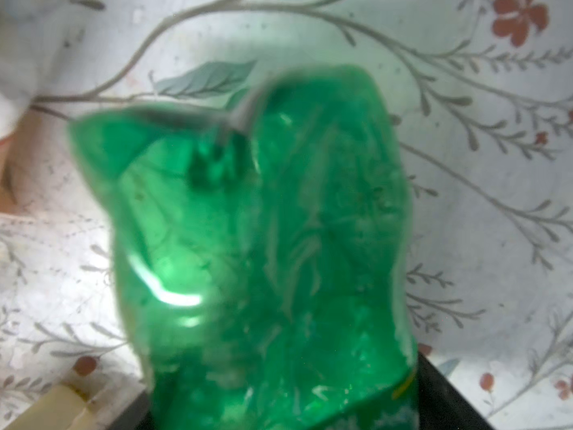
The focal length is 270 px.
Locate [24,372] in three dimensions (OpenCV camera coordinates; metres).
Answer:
(-0.101, 0.057, 0.112)

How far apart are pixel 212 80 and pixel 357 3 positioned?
0.044m

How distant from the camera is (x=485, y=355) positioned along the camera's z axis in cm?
9.9

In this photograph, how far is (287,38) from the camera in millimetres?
73

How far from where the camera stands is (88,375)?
112 millimetres

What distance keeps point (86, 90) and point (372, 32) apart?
0.082 meters

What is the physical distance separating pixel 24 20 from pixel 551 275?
0.575ft

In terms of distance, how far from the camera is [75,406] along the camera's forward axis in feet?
0.345

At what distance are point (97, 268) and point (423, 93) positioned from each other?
0.117 meters

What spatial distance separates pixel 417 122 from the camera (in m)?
0.077

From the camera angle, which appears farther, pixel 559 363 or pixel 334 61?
pixel 559 363

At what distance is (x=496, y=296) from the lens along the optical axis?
9.2 cm

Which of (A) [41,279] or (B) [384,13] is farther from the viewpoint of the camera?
(A) [41,279]

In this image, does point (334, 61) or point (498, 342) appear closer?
point (334, 61)

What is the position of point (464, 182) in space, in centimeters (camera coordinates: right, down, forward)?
(5.6, -0.9, 8.1)

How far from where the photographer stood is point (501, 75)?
72 millimetres

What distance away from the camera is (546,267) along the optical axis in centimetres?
8.8

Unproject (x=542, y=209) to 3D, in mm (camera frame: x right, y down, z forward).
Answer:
(82, -2, 82)

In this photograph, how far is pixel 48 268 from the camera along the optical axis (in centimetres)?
9.8

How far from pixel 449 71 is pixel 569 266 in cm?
7.5

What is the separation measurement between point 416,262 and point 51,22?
125 millimetres
